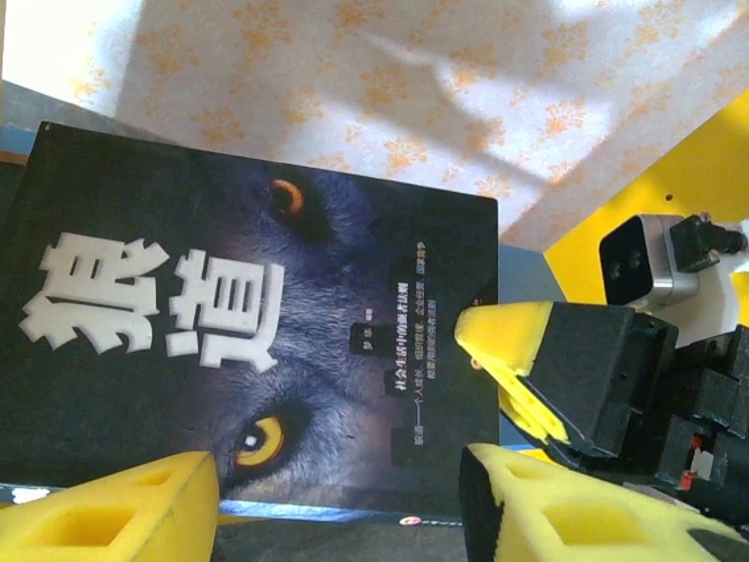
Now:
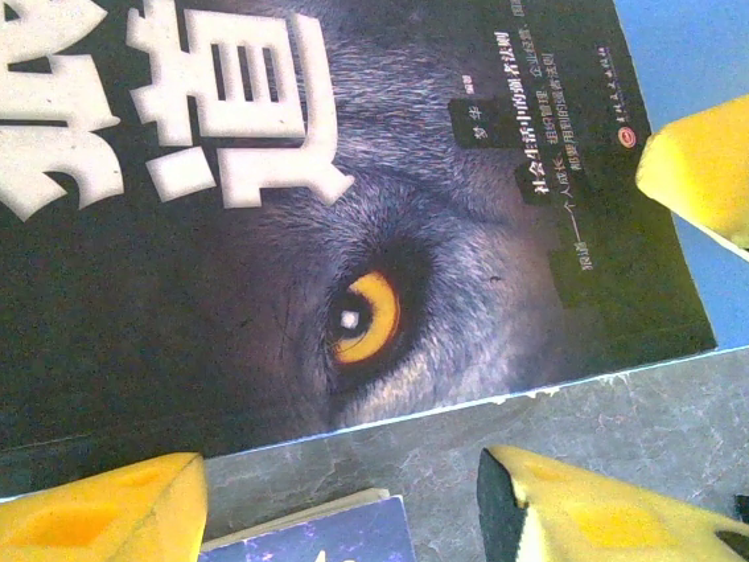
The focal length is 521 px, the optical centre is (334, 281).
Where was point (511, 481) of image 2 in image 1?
on the gripper
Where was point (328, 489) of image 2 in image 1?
out of view
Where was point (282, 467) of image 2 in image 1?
hidden
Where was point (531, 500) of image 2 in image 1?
on the gripper
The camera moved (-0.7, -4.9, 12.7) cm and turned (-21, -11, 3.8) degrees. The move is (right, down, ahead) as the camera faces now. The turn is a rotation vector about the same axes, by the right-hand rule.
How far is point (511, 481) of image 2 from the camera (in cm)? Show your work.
In image 1: it moves with the camera, so can't triangulate
Depth by eye ~ 7.5 cm
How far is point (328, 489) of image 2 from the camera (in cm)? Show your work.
In image 1: out of view, so can't triangulate
Depth by eye ~ 27.5 cm
